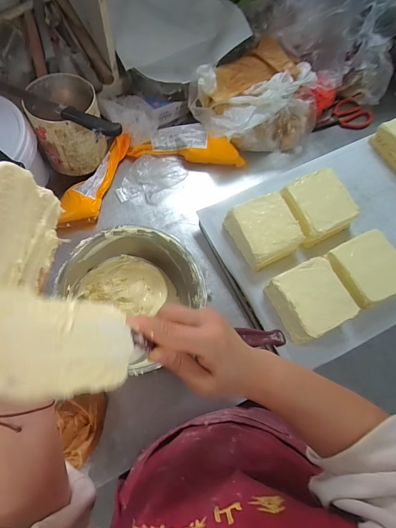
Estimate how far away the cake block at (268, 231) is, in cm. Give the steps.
Edge pixels: (246, 201), (281, 258)
Real size ≈ 14.1 cm
Size in the image = sqrt((281 - 246)^2 + (258 - 201)^2) = 67 px
Focal length ≈ 310 px
Distance = focal length * real size / size in the image = 310 * 14.1 / 67 = 65.2 cm
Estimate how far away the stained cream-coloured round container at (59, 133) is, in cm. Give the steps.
Edge pixels: (50, 73), (83, 176)
Real size ≈ 24.1 cm
Size in the image = sqrt((83 - 50)^2 + (176 - 73)^2) = 108 px
Distance = focal length * real size / size in the image = 310 * 24.1 / 108 = 69.2 cm
